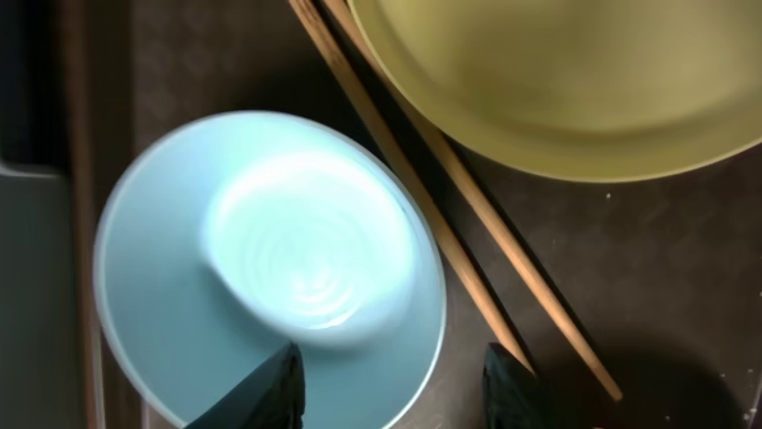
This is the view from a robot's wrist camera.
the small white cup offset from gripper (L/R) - left: 1.4 inches
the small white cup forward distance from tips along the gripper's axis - 3.4 inches
